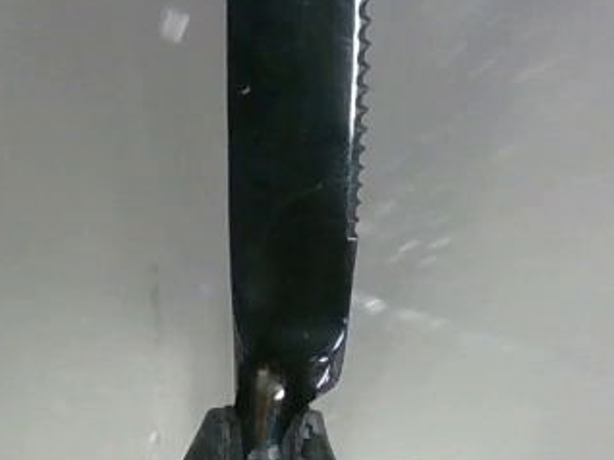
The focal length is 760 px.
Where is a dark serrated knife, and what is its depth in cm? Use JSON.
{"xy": [298, 118], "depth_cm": 10.3}
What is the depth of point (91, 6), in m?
0.125
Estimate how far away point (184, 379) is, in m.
0.170
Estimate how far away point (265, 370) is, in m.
0.124
